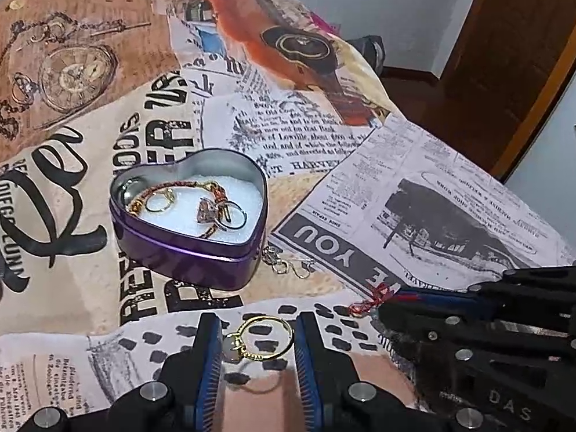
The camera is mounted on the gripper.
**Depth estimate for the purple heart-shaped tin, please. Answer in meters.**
0.187 m.

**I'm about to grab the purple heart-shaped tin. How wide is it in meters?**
0.093 m.

